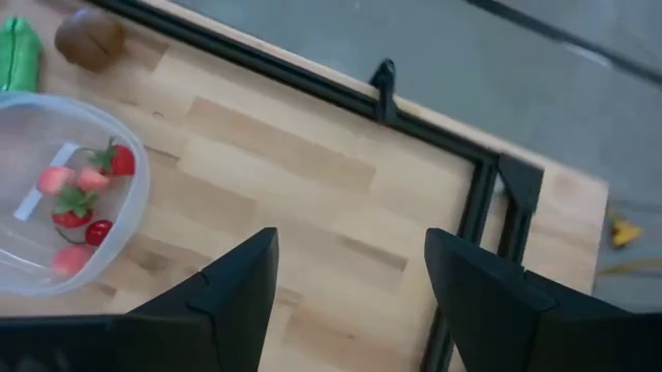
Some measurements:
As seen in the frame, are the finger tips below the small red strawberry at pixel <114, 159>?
yes

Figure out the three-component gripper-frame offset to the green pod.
left by 327 mm / up by 76 mm / forward by 273 mm

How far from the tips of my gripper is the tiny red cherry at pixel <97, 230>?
312 mm

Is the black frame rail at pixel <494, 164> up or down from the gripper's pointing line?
down

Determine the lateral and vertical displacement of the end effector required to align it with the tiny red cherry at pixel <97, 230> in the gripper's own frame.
left by 232 mm / down by 96 mm

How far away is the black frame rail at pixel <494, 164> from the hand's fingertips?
344 mm

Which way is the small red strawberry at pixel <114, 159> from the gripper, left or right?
left

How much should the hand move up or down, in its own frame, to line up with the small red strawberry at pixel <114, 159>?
down by 34 mm

